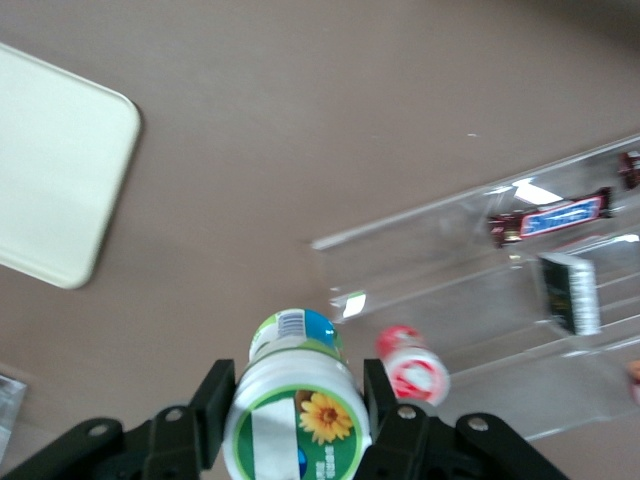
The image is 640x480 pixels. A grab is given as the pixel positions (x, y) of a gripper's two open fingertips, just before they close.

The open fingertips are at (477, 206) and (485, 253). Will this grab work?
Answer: No

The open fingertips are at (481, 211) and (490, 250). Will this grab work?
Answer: No

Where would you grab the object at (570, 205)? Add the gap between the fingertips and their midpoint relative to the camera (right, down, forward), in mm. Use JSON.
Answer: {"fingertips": [[539, 196], [548, 236]], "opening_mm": 52, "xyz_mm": [274, -30, 477]}

